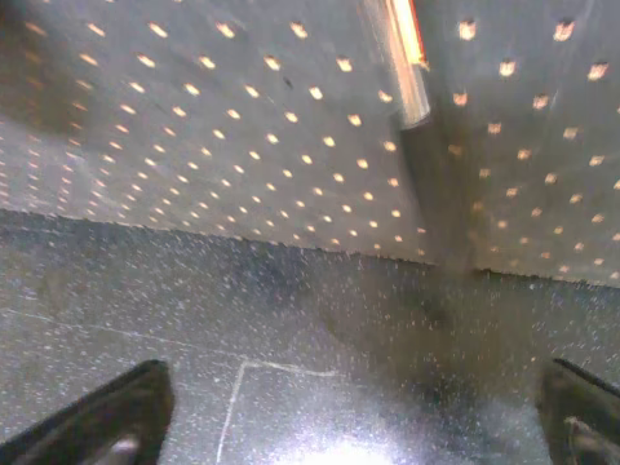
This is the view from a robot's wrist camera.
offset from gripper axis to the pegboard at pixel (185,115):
7.6 centimeters left and 3.3 centimeters up
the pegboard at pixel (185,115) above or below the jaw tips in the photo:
above
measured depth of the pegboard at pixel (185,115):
18.3 centimeters
